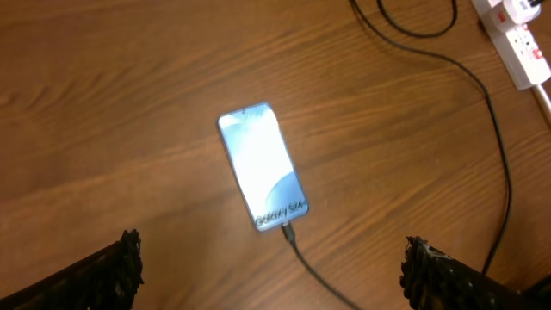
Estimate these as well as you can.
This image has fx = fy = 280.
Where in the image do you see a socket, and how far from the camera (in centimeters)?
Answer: <516, 35>, 48 centimetres
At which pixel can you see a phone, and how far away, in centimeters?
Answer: <263, 168>, 36 centimetres
